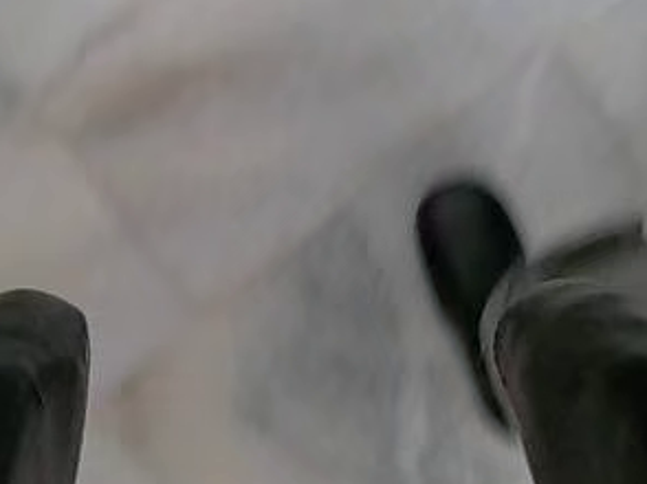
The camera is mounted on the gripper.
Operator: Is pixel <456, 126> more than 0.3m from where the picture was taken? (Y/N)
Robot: Y
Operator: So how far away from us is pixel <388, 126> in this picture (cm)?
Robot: roughly 63.8cm
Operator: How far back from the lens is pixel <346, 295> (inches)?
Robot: roughly 25.9in
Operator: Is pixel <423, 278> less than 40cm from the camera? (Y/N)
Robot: N
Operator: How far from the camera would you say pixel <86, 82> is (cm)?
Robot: roughly 64.1cm
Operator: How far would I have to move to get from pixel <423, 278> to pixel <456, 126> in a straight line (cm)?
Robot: roughly 11.0cm
